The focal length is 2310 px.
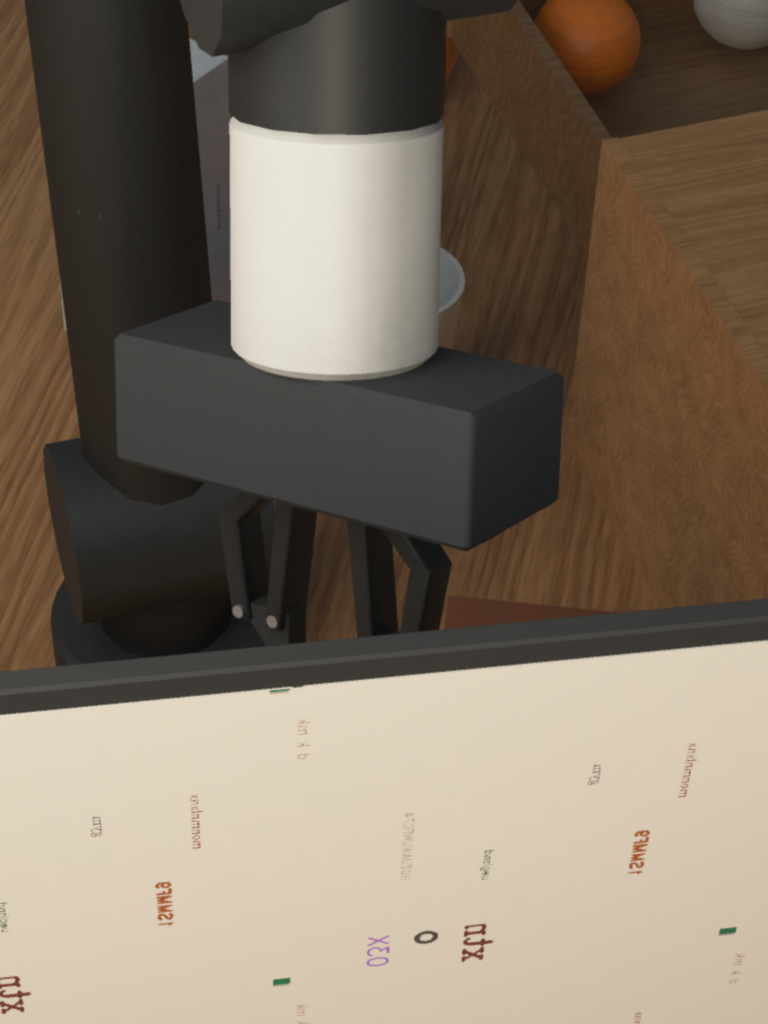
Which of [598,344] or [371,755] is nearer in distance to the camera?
[371,755]

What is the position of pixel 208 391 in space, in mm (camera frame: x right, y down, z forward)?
(-58, -40, 764)

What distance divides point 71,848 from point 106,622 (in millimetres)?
514

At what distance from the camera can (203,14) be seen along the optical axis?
2.325ft

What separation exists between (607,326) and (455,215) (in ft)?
0.890

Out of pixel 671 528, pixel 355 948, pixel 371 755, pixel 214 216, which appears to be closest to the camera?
pixel 371 755

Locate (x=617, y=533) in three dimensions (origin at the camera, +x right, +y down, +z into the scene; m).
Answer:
(0.128, 0.012, 1.270)

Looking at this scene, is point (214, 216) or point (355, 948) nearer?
point (355, 948)

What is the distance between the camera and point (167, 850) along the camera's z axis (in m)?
0.653

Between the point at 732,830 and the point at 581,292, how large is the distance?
0.759m

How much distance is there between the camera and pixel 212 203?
4.316ft

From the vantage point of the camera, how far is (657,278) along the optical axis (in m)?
1.135

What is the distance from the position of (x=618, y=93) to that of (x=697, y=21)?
0.307 feet

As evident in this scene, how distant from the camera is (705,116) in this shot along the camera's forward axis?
1.349 metres

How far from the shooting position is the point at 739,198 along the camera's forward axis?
1.136m

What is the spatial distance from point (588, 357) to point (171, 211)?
0.323m

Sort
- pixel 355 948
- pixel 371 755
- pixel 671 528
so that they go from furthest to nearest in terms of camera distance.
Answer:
pixel 671 528
pixel 355 948
pixel 371 755

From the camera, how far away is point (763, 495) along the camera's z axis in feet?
3.515

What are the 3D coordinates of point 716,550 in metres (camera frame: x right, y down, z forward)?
(0.164, 0.019, 1.140)

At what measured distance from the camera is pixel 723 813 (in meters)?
0.682

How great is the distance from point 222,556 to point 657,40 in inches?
19.50

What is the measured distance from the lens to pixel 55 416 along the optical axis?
132.3 cm
